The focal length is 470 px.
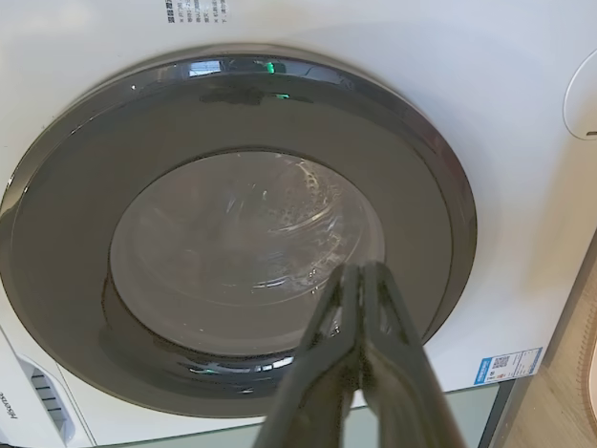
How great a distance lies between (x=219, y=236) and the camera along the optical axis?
1.790 ft

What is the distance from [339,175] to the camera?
1.600 feet

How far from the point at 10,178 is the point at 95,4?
0.611ft

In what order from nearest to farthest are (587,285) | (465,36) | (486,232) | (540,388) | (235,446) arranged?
(465,36) < (486,232) < (587,285) < (235,446) < (540,388)

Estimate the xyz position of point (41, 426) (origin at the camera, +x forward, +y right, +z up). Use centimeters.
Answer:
(67.1, -33.6, -26.6)

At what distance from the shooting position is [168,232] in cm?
52.9

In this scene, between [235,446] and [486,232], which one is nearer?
[486,232]

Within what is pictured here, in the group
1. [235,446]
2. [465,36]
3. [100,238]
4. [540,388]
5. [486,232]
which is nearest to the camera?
[465,36]

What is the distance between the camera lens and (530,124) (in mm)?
475

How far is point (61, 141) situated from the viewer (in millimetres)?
412

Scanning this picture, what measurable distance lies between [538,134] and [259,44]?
1.017ft

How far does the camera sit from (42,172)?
0.431m

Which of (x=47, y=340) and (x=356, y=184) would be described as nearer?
(x=356, y=184)

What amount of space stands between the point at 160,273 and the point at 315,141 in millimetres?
251

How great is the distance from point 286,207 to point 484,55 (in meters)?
0.262

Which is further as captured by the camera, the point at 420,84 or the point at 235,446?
the point at 235,446

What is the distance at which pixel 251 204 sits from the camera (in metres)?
0.525

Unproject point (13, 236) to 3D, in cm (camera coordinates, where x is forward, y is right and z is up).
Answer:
(46.6, -26.2, -1.1)

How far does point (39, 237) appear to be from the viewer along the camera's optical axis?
0.474m

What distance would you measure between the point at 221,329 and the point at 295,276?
0.116m

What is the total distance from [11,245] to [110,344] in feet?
0.515

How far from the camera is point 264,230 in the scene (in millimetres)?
549

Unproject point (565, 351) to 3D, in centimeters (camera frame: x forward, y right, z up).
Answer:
(72.3, 42.8, -20.6)
